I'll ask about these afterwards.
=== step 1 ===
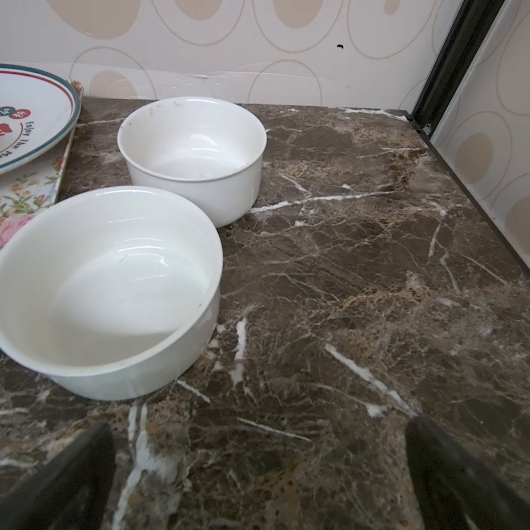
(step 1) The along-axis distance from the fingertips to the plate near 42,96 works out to 0.270 metres.
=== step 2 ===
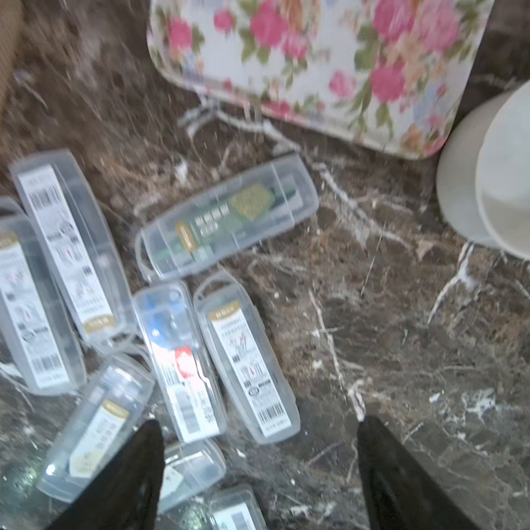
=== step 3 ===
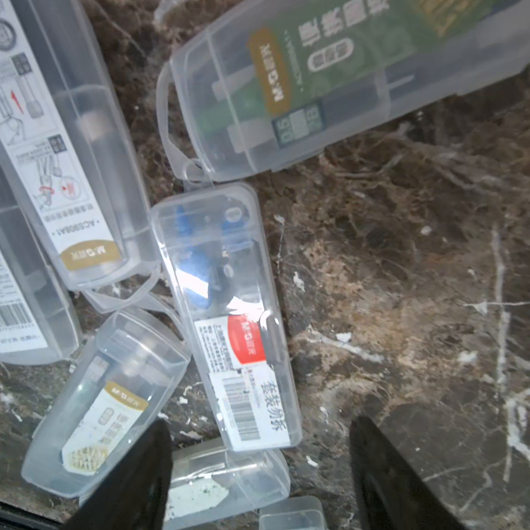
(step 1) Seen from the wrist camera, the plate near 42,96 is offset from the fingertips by 0.218 metres to the left.
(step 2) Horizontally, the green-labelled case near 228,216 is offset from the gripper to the left.
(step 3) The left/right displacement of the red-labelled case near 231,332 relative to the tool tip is 0.013 metres to the left.
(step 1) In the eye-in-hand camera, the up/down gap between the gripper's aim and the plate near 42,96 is 0.095 metres up.
